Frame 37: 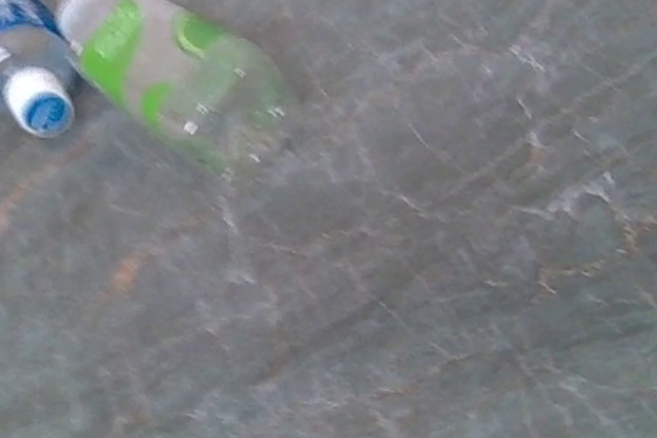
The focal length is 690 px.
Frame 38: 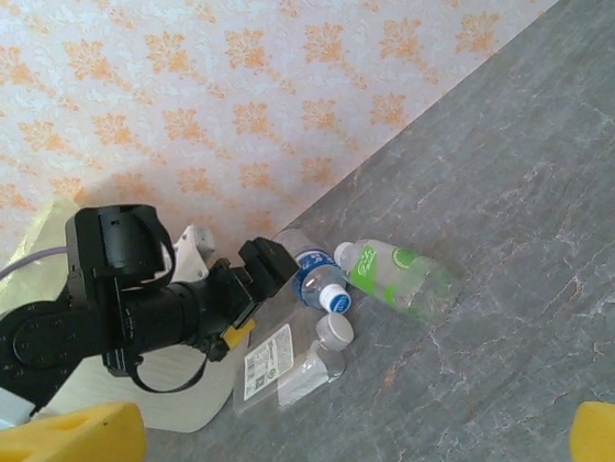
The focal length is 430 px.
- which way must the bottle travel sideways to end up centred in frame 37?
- Right.
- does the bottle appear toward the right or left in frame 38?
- Right.
